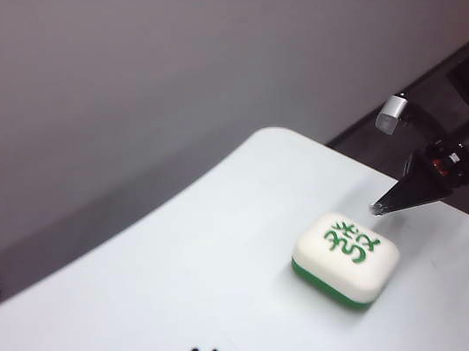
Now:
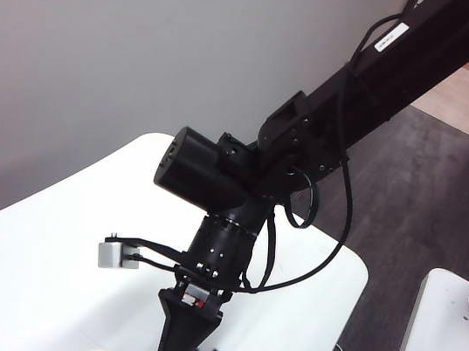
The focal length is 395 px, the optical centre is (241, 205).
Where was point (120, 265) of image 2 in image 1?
moved
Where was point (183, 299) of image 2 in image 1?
moved
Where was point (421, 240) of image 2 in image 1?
out of view
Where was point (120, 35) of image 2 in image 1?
[220, 30]
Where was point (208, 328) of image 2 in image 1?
moved
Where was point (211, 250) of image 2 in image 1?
moved
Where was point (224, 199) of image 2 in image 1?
moved
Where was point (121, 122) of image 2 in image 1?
[226, 119]
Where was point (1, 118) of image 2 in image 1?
[122, 129]
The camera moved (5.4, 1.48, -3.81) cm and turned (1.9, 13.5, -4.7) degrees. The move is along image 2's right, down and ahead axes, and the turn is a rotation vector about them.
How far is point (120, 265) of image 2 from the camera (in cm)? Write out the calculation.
In image 1: it moved, so can't triangulate
Depth by eye ~ 36.2 cm
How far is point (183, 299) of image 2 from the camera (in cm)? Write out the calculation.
In image 1: it moved, so can't triangulate
Depth by eye ~ 34.9 cm
